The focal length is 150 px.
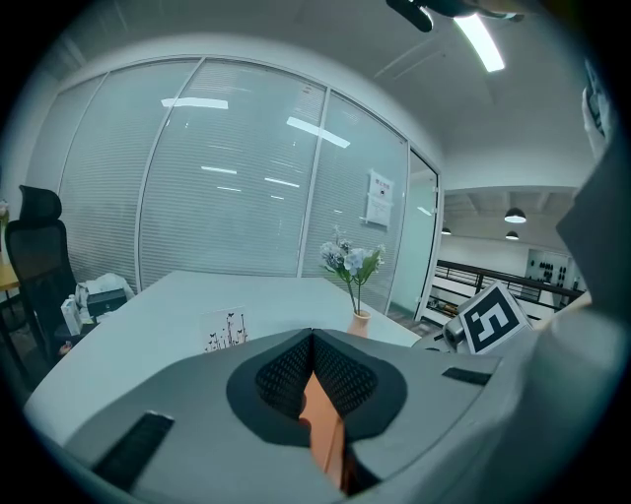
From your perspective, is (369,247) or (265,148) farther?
(369,247)

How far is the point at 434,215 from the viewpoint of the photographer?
1.878m

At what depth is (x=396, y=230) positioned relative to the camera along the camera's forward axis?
57.04 inches

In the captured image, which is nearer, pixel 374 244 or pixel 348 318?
pixel 348 318

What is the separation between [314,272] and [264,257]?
1.241 ft

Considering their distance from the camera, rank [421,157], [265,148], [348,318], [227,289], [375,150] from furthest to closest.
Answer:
[421,157]
[375,150]
[265,148]
[227,289]
[348,318]

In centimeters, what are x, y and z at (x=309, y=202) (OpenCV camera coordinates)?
(-4.9, -34.4, 100.1)

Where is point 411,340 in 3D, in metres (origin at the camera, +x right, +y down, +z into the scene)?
(0.336, 0.312, 0.425)

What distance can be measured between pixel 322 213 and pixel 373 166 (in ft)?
2.287

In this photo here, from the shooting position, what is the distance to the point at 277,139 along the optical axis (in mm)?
847

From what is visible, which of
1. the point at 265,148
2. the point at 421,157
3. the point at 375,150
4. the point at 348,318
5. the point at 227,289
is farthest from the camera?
the point at 421,157

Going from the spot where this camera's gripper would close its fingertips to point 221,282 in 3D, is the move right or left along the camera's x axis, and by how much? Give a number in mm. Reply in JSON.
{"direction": "left", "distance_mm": 504}

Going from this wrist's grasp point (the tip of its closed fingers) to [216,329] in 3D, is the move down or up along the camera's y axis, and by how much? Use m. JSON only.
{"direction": "down", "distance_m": 0.089}

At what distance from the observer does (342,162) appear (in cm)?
107.3

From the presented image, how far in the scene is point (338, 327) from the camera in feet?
1.578

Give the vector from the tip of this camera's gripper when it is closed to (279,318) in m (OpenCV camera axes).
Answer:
(-0.135, 0.179, 0.374)

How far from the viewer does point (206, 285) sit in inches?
23.84

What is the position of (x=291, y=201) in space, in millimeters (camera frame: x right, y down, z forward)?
(-166, -338, 956)

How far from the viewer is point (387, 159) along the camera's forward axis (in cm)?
127.3

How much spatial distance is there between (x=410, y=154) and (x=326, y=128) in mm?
1233

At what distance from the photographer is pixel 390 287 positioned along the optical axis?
1543 millimetres

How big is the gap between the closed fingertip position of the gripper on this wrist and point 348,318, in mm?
506

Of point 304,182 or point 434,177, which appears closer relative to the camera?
point 304,182

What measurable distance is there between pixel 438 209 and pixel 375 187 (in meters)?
1.434

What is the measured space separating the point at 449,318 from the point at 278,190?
3107 millimetres

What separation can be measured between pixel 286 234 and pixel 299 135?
2.389 feet

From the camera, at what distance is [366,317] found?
0.326 m
